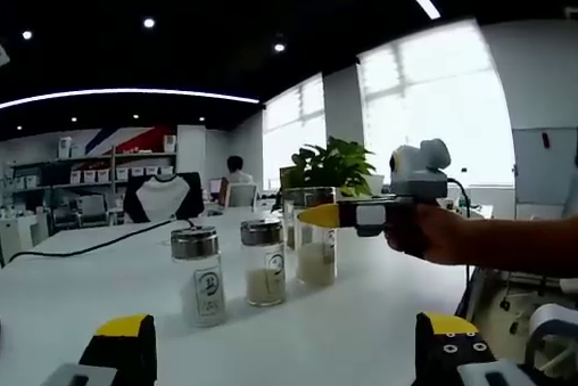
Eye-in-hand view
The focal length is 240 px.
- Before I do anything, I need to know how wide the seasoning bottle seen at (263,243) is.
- My estimate is 3.8 centimetres.
